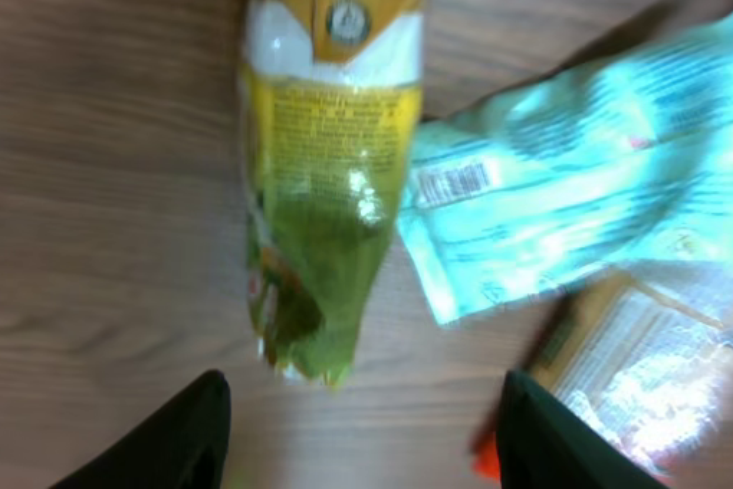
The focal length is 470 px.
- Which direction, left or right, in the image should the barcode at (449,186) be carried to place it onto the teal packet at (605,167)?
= right
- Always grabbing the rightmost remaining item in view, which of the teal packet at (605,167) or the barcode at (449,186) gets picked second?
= the barcode
